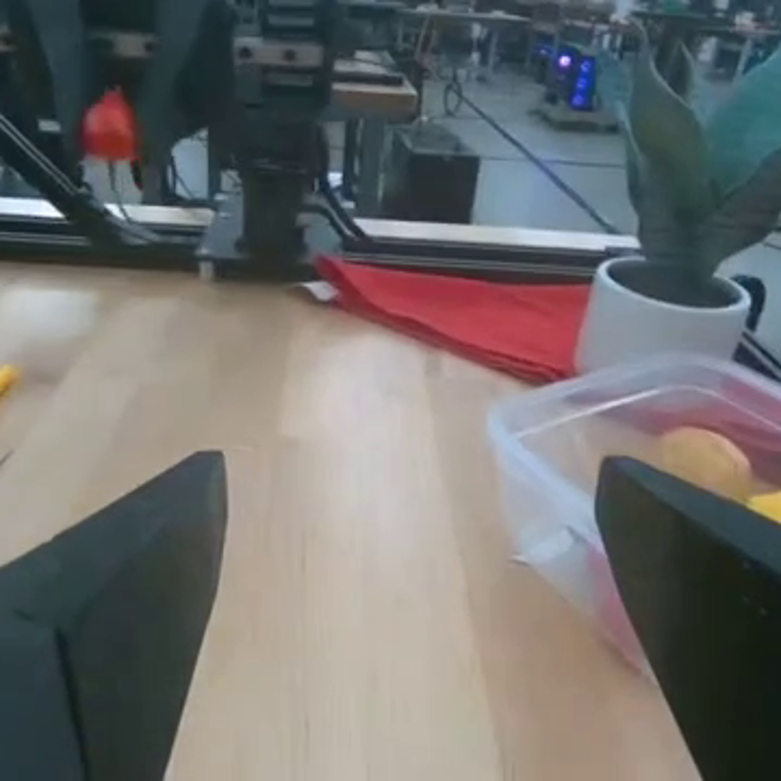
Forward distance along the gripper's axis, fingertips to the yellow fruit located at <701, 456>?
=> The remaining forward travel before the fingers are even with the yellow fruit located at <701, 456> is 0.221 meters.
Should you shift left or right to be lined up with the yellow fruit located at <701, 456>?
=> The side of the gripper that the yellow fruit located at <701, 456> is on is the right.
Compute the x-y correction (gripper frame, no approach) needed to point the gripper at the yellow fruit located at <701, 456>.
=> Aligning the claw with the yellow fruit located at <701, 456> in the tool frame takes 0.169 meters right and 0.103 meters down.
